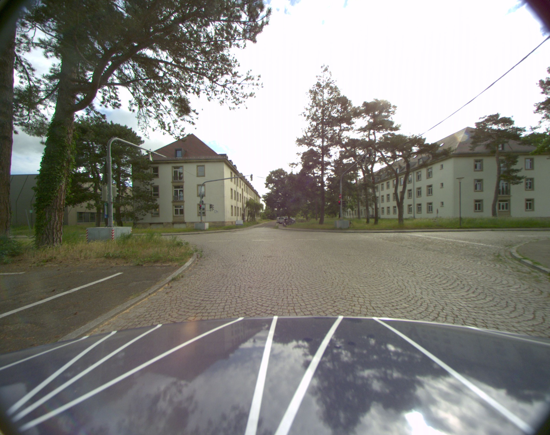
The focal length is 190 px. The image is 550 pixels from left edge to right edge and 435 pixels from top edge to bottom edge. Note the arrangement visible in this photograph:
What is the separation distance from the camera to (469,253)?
28.7 feet

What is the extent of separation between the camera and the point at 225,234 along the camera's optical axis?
20452 millimetres

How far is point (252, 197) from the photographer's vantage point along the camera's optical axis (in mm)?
68699

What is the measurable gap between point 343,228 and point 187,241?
16.6 meters

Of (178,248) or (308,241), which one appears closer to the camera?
(178,248)

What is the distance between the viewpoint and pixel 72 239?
34.6 feet

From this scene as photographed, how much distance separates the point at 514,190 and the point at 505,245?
119ft

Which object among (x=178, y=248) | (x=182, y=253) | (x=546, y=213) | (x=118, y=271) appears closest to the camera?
(x=118, y=271)

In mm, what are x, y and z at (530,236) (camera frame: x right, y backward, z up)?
(19222, -14575, -1255)

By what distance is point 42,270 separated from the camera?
5974 millimetres

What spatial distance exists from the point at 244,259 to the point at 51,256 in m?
7.04

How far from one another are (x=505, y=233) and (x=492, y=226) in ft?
16.9

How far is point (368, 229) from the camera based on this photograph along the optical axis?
2145cm

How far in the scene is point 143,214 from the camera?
95.8ft

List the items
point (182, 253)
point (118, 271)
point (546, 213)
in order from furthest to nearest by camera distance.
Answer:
point (546, 213)
point (182, 253)
point (118, 271)

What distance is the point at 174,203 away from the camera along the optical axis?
3459 centimetres

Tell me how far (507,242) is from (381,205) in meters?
49.6

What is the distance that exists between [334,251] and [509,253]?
7.68m

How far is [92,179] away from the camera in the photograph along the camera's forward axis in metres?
25.2

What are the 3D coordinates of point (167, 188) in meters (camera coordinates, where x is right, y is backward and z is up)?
(-19.51, -34.64, 5.66)

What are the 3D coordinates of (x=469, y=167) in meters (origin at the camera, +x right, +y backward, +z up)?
(33.37, -33.37, 8.98)

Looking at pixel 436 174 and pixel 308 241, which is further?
pixel 436 174

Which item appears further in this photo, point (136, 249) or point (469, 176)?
point (469, 176)
